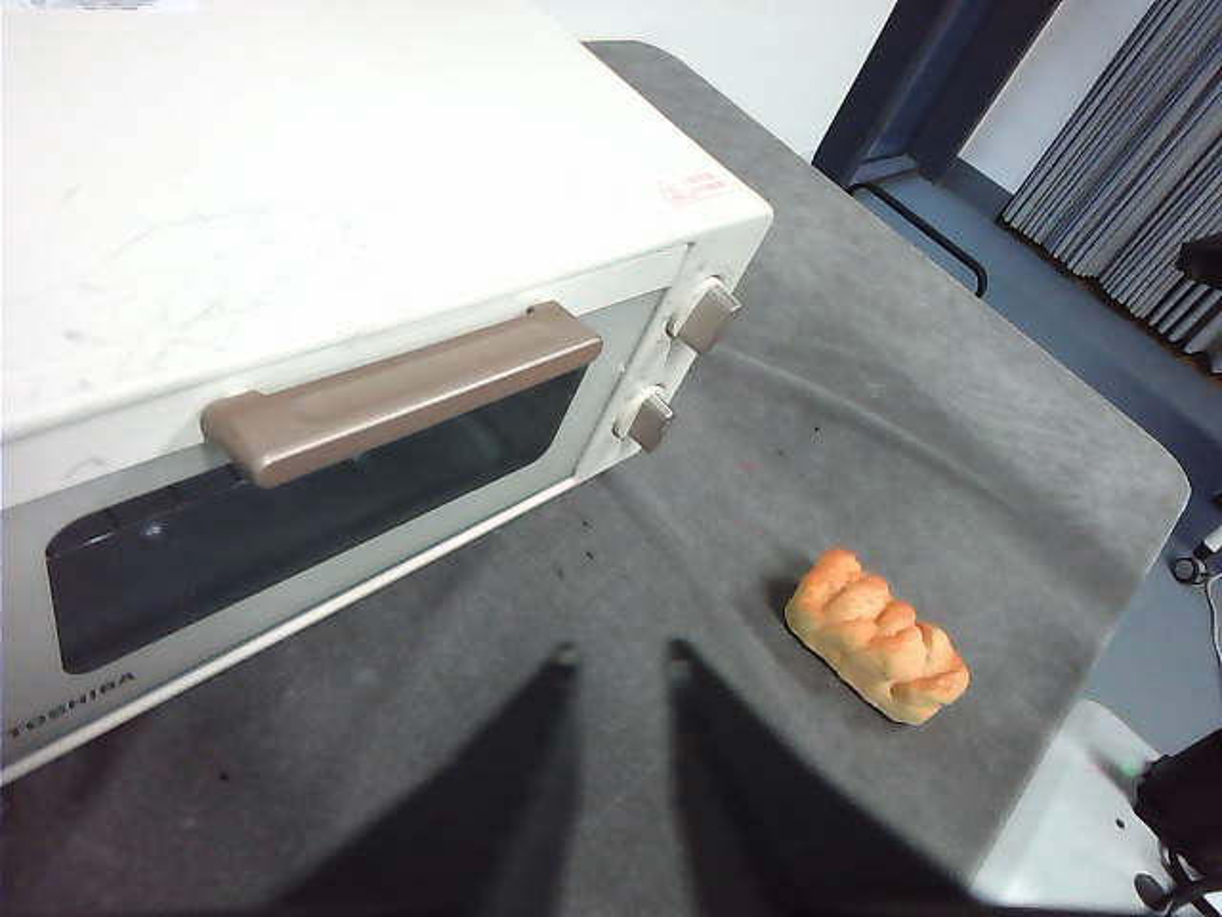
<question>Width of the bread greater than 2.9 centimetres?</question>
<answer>yes</answer>
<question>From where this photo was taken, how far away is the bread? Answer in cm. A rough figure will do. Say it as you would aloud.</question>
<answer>forty-eight centimetres</answer>
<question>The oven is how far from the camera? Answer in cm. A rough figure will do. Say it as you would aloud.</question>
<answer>twenty-nine centimetres</answer>
